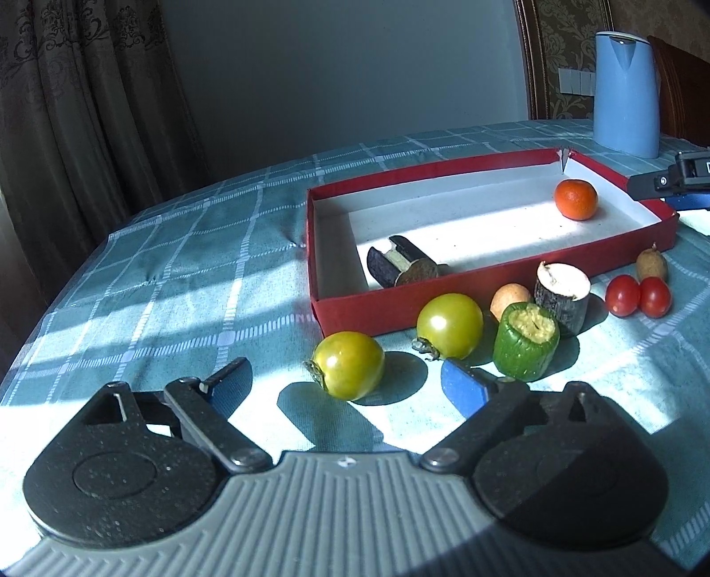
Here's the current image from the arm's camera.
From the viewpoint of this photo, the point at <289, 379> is 17.4 cm away.
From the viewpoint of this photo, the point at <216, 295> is 25.8 cm away.
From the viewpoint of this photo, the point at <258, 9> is 82.5 cm away.
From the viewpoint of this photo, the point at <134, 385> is 18.7 cm away.
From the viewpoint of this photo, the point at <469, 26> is 79.5 cm away.
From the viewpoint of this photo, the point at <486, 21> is 76.7 cm away.
